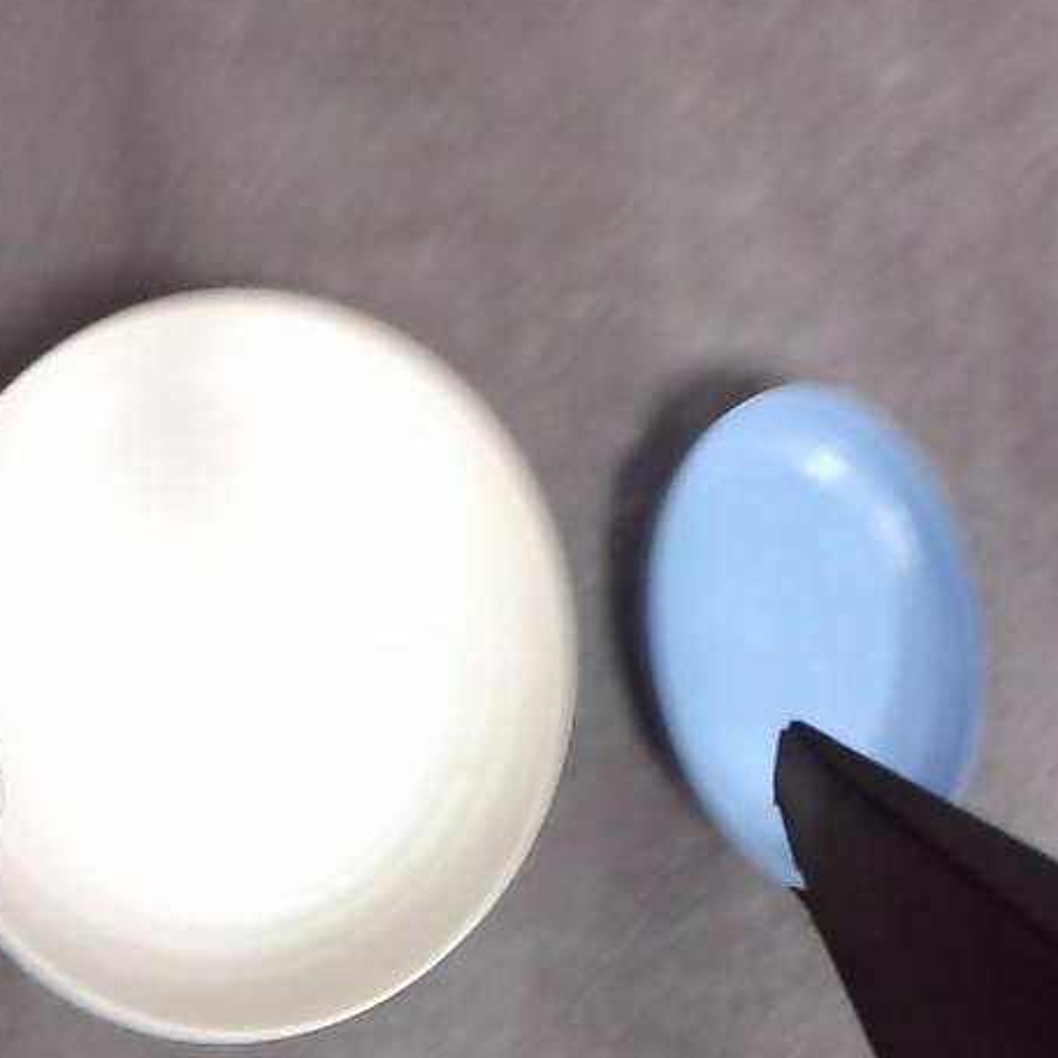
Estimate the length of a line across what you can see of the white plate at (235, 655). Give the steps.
Physical span ≈ 20.1 cm
Opposite edges: (78, 334), (397, 992)
Span in pixels = √((397 − 78)² + (992 − 334)²) = 731 px
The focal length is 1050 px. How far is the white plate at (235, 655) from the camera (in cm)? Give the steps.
Distance = focal length × physical span / span in pixels = 1050 × 20.1 / 731 = 28.9 cm
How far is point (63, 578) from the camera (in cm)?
28.9
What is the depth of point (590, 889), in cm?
37.1
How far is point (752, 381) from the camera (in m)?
0.458
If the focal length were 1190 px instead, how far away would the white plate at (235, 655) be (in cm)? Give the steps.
Distance = focal length × physical span / span in pixels = 1190 × 20.1 / 731 = 32.7 cm
